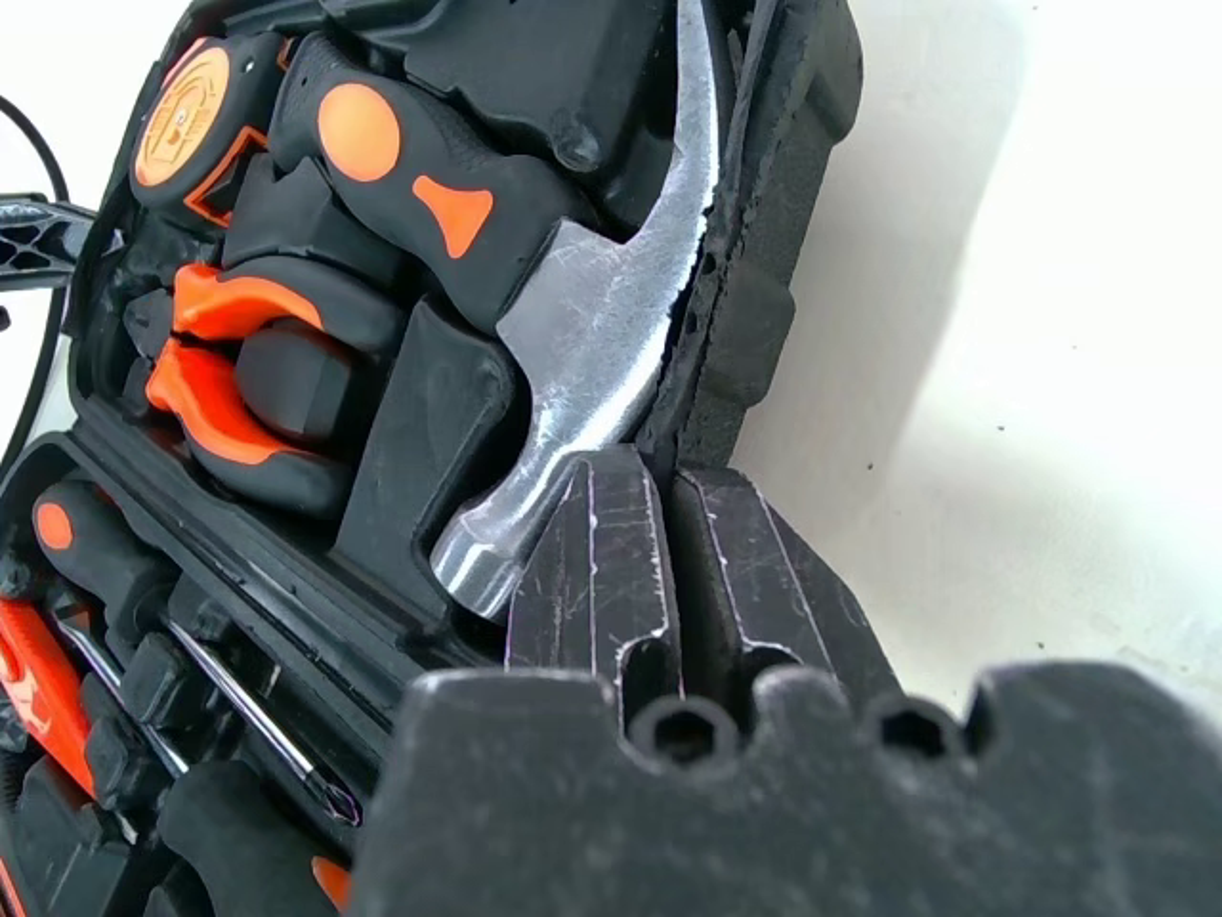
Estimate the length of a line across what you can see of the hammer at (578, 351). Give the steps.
Physical size ≈ 7.7 cm
Edge pixels: (445, 587), (717, 107)
Size in pixels = √((717 − 445)² + (587 − 107)²) = 552 px
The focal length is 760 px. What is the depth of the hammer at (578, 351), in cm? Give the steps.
Distance = focal length × physical size ÷ size in pixels = 760 × 7.7 ÷ 552 = 10.6 cm
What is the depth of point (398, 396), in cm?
12.8
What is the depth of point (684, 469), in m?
0.098
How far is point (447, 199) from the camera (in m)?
0.125
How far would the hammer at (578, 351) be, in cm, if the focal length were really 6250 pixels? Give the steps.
Distance = focal length × physical size ÷ size in pixels = 6250 × 7.7 ÷ 552 = 87.2 cm
